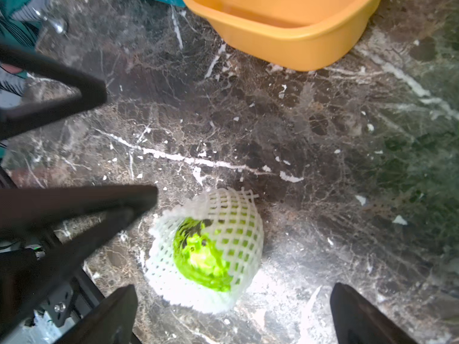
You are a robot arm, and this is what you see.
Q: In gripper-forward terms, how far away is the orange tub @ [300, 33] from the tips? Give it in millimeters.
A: 84 mm.
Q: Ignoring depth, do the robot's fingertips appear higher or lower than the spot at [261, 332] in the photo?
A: Higher.
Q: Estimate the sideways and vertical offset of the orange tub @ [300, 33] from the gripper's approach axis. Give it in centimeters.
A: Right: 4.1 cm and up: 10.8 cm.
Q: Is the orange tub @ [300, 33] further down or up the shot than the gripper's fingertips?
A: Up.
